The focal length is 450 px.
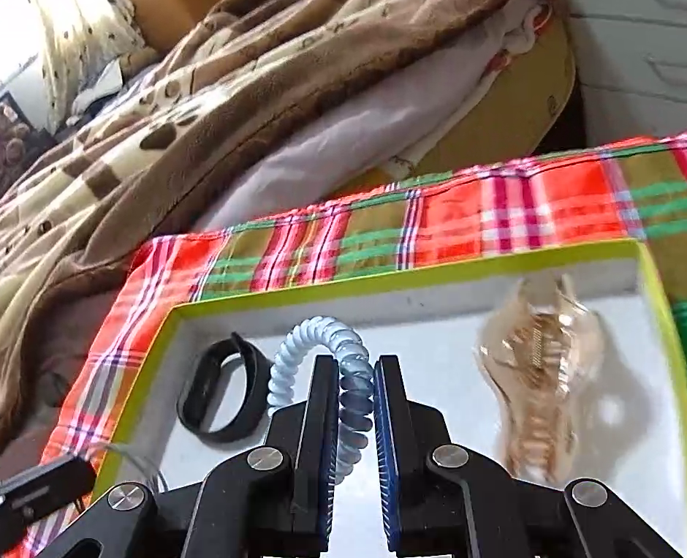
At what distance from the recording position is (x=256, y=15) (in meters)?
1.049

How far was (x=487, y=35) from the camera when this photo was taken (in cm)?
56.1

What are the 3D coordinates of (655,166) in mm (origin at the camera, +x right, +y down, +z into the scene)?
(197, -68, 227)

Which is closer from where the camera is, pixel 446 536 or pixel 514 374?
pixel 446 536

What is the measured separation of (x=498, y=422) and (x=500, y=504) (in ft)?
0.407

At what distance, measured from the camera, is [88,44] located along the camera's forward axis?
6.323ft

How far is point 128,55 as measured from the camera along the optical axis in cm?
195.9

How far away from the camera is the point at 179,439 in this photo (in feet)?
0.812

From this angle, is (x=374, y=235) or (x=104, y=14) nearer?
(x=374, y=235)

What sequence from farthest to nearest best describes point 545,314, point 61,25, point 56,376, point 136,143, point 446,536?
1. point 61,25
2. point 136,143
3. point 56,376
4. point 545,314
5. point 446,536

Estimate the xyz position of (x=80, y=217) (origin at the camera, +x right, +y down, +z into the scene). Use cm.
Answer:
(-46.9, -10.4, 69.7)

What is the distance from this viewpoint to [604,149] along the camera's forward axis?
0.252 meters

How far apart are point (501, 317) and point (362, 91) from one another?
1.389ft

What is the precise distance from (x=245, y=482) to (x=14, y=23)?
2716mm

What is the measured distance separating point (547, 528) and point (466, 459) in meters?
0.021

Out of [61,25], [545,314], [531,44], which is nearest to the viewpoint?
[545,314]

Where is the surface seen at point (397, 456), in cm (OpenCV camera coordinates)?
(1.0, 3.4, 8.1)

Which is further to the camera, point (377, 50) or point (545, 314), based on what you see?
point (377, 50)

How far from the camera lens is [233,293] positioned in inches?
12.25

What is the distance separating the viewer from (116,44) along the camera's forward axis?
6.618ft

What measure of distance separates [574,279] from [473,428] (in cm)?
8.4

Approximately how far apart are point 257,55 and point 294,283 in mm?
780

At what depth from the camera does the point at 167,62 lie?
1144mm
